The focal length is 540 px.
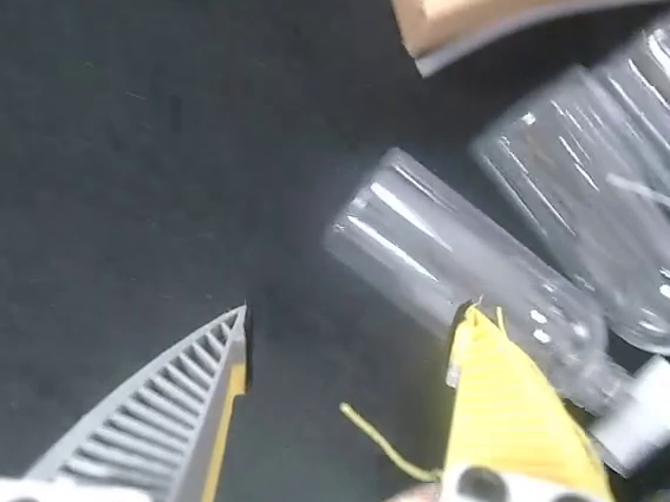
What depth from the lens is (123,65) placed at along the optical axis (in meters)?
0.204

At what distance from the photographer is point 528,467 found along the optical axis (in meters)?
0.084

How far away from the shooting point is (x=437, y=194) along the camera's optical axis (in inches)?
7.91

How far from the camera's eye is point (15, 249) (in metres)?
0.216

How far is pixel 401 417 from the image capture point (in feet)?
0.706

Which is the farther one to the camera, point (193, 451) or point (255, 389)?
point (255, 389)

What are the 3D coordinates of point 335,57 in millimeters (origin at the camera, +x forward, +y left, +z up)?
(198, 0, 72)

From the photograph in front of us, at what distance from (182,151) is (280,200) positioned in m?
0.043

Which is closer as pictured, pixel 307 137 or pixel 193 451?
pixel 193 451

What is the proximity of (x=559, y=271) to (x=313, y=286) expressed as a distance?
9.1cm

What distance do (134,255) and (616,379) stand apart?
7.47 inches

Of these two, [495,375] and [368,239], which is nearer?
[495,375]

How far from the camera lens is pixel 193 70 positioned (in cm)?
20.3

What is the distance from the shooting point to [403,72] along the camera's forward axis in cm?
19.7

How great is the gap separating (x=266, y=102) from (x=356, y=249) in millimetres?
66

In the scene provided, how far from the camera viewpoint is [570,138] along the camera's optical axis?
7.73 inches

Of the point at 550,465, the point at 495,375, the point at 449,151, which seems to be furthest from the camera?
the point at 449,151

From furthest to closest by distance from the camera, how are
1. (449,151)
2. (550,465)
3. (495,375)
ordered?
1. (449,151)
2. (495,375)
3. (550,465)

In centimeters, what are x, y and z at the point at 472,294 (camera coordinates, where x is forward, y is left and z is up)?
(20.2, -5.0, -1.6)

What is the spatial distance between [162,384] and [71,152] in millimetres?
148

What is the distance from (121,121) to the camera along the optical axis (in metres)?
0.207

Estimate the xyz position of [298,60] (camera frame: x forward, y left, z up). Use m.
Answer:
(0.199, 0.014, 0.071)

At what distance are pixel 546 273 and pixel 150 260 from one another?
151 millimetres
